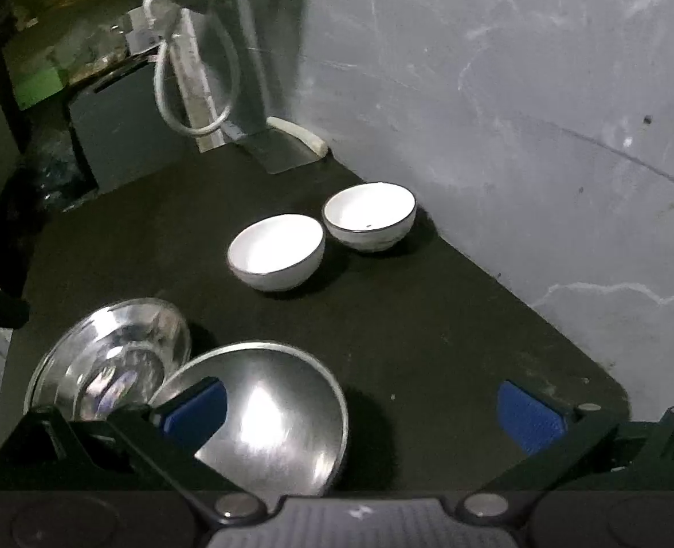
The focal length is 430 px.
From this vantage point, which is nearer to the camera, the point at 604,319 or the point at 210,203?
the point at 604,319

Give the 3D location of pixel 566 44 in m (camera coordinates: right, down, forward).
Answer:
(0.118, -0.121, 0.175)

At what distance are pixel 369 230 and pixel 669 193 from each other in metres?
0.237

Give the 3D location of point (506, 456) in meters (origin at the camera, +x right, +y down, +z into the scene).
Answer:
(0.095, 0.104, 0.213)

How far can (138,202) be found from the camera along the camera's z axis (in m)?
0.586

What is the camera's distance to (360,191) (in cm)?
41.1

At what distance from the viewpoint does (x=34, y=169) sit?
1.480m

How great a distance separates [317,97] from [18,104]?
174.7 cm

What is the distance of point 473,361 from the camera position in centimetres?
27.1

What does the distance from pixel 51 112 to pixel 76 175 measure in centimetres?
39.5

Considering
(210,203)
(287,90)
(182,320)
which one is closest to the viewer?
(182,320)

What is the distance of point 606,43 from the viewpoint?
15.2cm

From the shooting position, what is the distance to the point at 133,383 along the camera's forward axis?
0.298m

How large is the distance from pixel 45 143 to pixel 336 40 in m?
1.776

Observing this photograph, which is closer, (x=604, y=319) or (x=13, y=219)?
(x=604, y=319)

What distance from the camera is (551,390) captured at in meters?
0.238

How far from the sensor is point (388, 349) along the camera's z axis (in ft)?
0.965

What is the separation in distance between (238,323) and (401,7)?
290 millimetres

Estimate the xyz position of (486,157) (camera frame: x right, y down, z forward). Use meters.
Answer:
(0.106, -0.084, 0.285)

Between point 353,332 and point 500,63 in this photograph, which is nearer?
point 500,63

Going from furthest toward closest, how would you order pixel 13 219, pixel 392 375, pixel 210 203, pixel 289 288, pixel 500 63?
pixel 13 219 > pixel 210 203 > pixel 289 288 > pixel 392 375 > pixel 500 63

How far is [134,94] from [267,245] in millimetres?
991

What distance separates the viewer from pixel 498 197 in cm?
29.2
